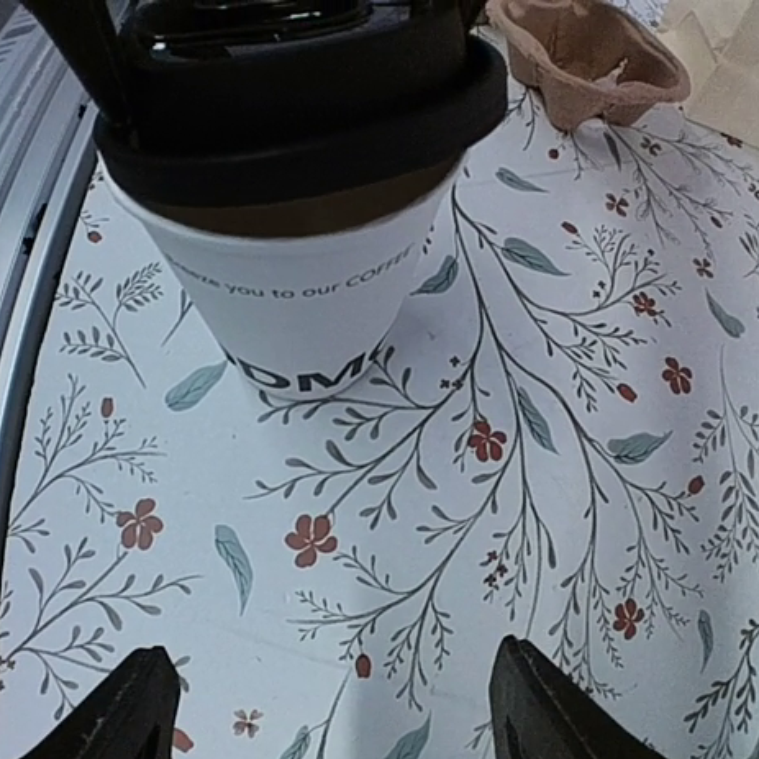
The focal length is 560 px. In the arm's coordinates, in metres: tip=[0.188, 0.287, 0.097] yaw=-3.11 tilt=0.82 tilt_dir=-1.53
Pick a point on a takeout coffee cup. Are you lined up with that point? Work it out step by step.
Takeout coffee cup: pixel (287, 271)
Where the gripper would land if it went straight down: (333, 643)
Gap right in the image ≈ -0.007 m
Gap up in the image ≈ 0.079 m
Image right, in the arm's axes = (cos(yaw), sin(yaw)) = (cos(-3.11), sin(-3.11)) = (-1.000, -0.032)
Image up, in the arm's axes = (-sin(yaw), cos(yaw)) = (0.032, -1.000)
Move = gap right * image right + gap up * image up = -0.007 * (-1.000, -0.032) + 0.079 * (0.032, -1.000) = (0.010, -0.079) m
Target = tip + move = (0.188, 0.287) + (0.010, -0.079) = (0.198, 0.208) m
Distance to move = sqrt(0.010^2 + (-0.079)^2) = 0.080 m
Lined up (within 0.02 m)? 0.080 >= 0.02, so no
